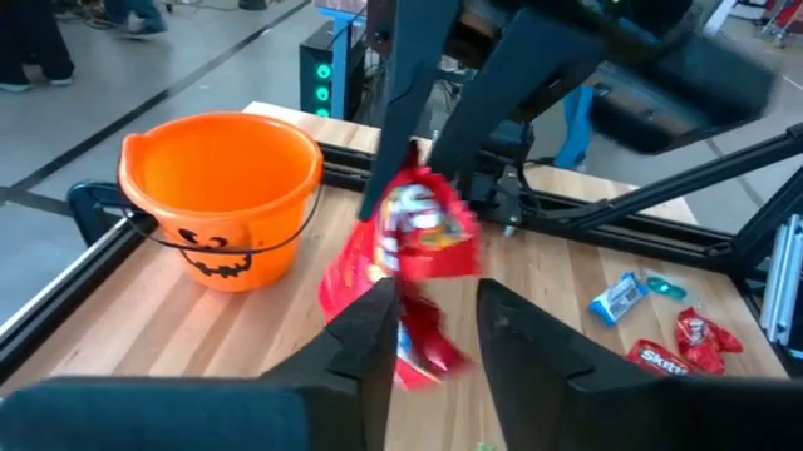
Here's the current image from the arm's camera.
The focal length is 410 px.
The breadth of the orange bucket near column 221, row 169 is about sixteen centimetres.
From the lens, the orange bucket near column 221, row 169 is about forty-four centimetres away.
The direct distance between the small red packet near column 650, row 356 and the orange bucket near column 221, row 169 works out to fifty centimetres.
